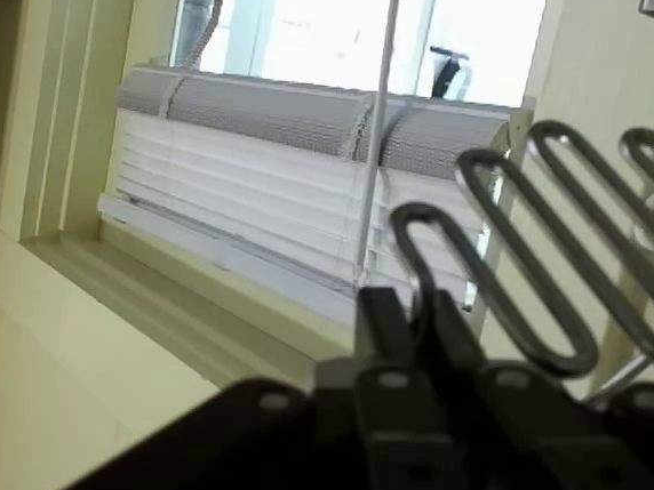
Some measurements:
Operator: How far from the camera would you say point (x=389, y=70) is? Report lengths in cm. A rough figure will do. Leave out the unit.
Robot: 77
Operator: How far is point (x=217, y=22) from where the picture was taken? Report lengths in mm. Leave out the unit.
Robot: 1611
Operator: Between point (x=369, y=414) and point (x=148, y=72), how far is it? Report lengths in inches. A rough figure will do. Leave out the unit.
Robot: 44
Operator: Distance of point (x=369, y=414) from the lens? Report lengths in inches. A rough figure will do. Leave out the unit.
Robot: 5
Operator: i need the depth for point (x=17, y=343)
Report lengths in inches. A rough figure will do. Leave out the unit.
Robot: 50
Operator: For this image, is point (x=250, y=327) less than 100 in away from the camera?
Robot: yes
